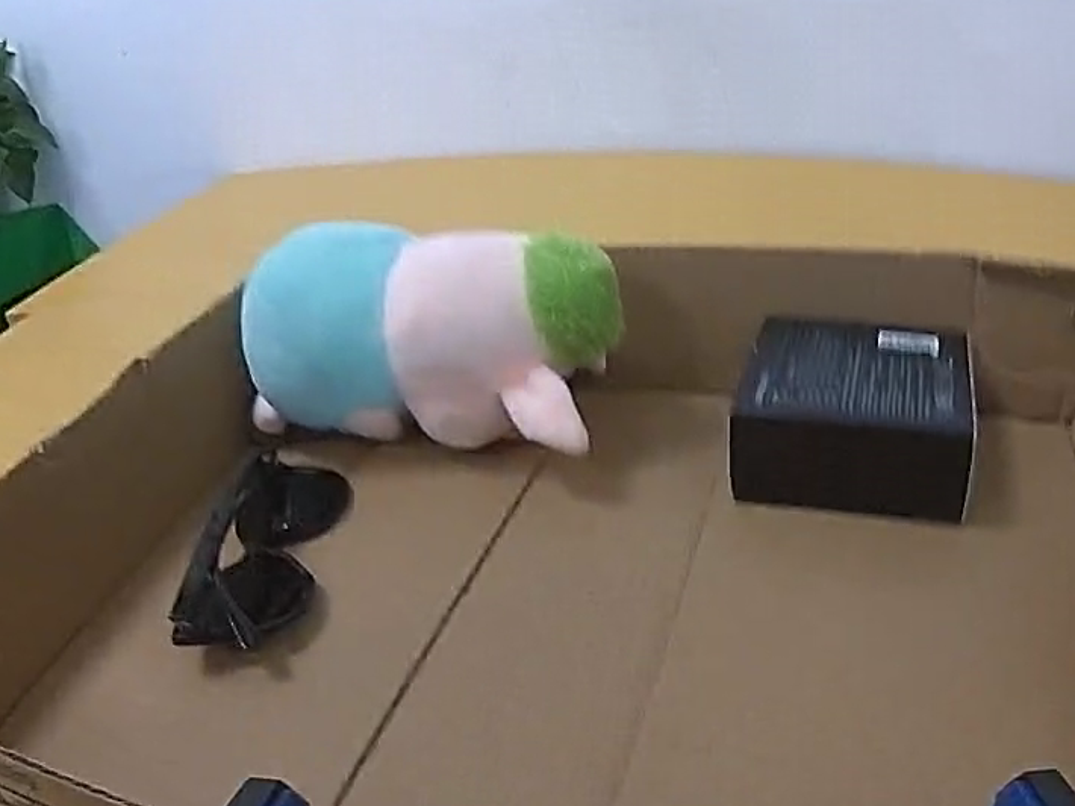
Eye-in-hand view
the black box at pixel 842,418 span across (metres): 0.097
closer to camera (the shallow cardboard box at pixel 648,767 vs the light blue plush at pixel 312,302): shallow cardboard box
